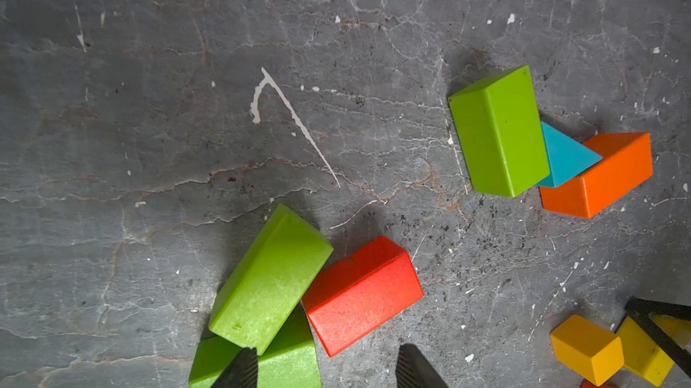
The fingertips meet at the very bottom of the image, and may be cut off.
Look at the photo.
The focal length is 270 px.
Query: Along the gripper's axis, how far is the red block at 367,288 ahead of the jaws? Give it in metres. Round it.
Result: Something like 0.05 m.
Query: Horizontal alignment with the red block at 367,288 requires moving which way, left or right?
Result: The answer is right.
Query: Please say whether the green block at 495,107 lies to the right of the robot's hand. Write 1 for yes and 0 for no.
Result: 1
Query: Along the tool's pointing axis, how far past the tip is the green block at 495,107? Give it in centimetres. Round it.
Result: 9 cm from the fingertips.
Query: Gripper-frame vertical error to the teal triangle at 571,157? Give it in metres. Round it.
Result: It's 0.04 m up in the gripper's frame.
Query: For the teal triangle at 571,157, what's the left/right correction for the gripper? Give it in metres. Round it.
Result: It's 0.14 m right.
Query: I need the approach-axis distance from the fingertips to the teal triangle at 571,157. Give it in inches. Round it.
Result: 4 in more.
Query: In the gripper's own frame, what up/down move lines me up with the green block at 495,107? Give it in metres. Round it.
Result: Move 0.07 m up.
